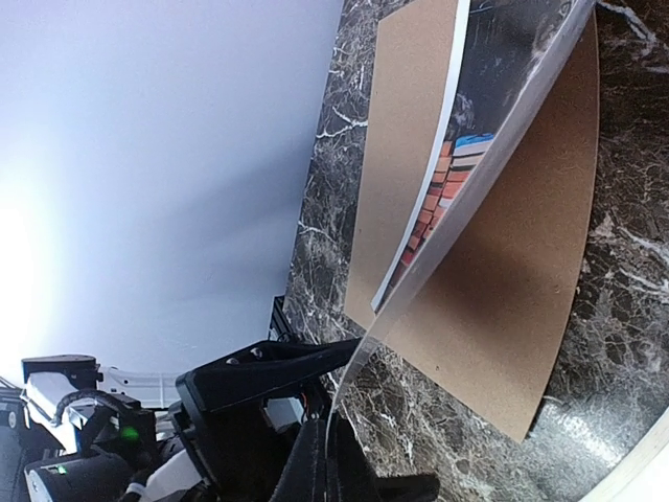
**Question:** Need depth of point (48,155) from the camera.
a) 11.6 in
b) 19.1 in
c) 7.0 in
d) 31.4 in
**Answer:** b) 19.1 in

**Question:** Between point (377,169) and point (252,16), which is at greater depth?
a) point (377,169)
b) point (252,16)
**Answer:** b) point (252,16)

**Question:** Estimate the real-world distance between point (48,155) and point (297,286).
a) 20.5 in
b) 46.8 in
c) 70.7 in
d) 31.0 in
**Answer:** a) 20.5 in

**Question:** What depth does the camera see point (316,465) at?
a) 4.1 in
b) 2.7 in
**Answer:** b) 2.7 in

**Question:** If I'm looking through this camera, how far away is point (297,286)?
a) 25.8 in
b) 97.6 in
c) 50.2 in
**Answer:** a) 25.8 in

**Question:** Distance from point (316,465) to point (312,145)?
a) 25.0 in
b) 16.7 in
**Answer:** a) 25.0 in

**Question:** Work out how far point (300,283) is from point (252,16).
a) 9.6 in
b) 2.4 in
c) 4.8 in
d) 19.4 in
**Answer:** d) 19.4 in

**Question:** What distance separates point (300,283) from the camera?
a) 25.3 in
b) 14.3 in
**Answer:** a) 25.3 in

